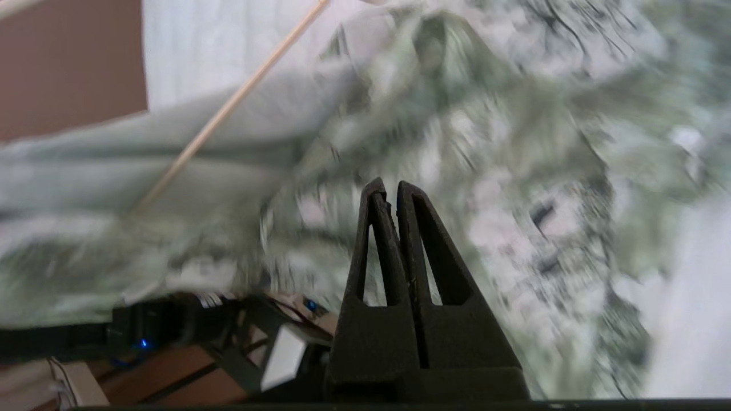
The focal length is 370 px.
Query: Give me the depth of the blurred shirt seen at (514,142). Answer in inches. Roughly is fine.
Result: 10 inches
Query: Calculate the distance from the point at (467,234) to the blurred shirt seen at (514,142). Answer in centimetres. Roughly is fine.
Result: 8 centimetres
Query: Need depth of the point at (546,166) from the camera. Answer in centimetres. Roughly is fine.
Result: 26 centimetres
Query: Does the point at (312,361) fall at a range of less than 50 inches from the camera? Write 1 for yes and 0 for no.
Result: 1
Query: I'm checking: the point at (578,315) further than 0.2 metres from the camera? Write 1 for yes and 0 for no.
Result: 1
